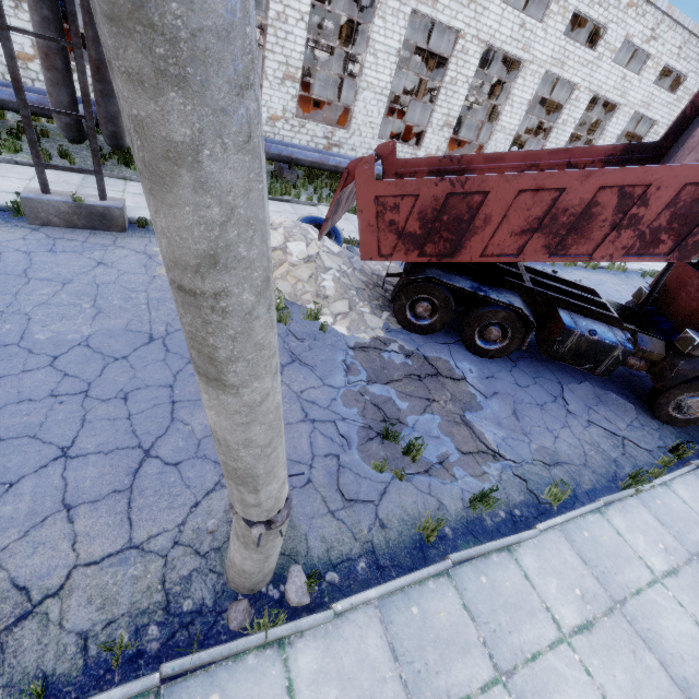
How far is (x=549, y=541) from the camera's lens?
15.7 feet

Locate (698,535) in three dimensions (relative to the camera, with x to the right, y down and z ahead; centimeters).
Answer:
(554, 296, 555)

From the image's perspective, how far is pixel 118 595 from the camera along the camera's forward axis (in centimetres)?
321

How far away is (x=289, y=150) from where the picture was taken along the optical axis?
13539mm

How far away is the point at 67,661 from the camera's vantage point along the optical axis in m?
2.82

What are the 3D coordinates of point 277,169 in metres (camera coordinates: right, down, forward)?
(-2.99, -7.51, 14.60)

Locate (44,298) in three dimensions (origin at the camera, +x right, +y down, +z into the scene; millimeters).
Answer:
(-5108, -850, 5848)

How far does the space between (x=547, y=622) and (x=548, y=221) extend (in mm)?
5678

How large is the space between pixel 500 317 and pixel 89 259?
840 cm

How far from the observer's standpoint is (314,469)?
4.71 meters

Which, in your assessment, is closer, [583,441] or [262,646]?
[262,646]

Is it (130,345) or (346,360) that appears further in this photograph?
(346,360)

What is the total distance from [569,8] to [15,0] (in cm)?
2378

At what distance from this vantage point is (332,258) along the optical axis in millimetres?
8414

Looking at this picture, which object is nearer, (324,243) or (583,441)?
(583,441)

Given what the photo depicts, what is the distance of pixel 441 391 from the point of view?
666 centimetres

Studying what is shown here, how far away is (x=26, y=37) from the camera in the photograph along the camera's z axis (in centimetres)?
1221

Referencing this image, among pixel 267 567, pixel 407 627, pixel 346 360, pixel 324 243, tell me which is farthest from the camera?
pixel 324 243

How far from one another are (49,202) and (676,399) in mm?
13702

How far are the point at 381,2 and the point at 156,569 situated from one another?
68.4 ft

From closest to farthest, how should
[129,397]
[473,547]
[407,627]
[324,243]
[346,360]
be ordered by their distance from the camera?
[407,627] → [473,547] → [129,397] → [346,360] → [324,243]

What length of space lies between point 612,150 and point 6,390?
1150 centimetres

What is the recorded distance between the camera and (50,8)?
750cm
